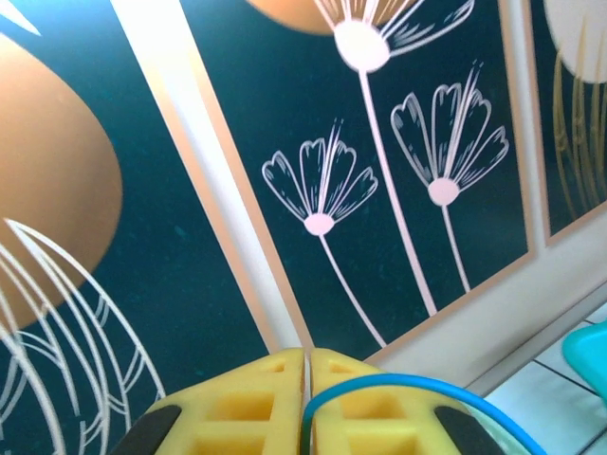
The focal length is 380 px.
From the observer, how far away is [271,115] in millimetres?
304

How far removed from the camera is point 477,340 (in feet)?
1.538

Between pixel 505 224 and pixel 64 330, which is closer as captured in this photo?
pixel 64 330

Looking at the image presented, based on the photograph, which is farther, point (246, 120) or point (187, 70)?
point (246, 120)

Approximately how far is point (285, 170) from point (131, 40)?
0.474 ft

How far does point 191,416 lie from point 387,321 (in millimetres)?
364

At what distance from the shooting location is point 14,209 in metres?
0.248

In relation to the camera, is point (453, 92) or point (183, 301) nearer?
point (183, 301)

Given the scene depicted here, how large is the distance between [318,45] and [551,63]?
29.6 cm

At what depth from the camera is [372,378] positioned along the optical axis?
0.241ft

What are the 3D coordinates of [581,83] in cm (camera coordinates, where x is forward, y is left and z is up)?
(45.2, -34.1, 17.7)

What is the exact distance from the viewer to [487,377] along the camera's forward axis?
47.4 cm

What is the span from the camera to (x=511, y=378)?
0.450 meters

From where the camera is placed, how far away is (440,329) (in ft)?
1.437

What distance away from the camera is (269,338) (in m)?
0.348

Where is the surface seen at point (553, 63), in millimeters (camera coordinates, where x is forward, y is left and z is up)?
(424, -287, 189)

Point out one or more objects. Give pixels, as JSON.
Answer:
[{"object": "blue cable", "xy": [427, 383]}]

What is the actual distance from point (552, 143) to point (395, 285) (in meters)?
0.270
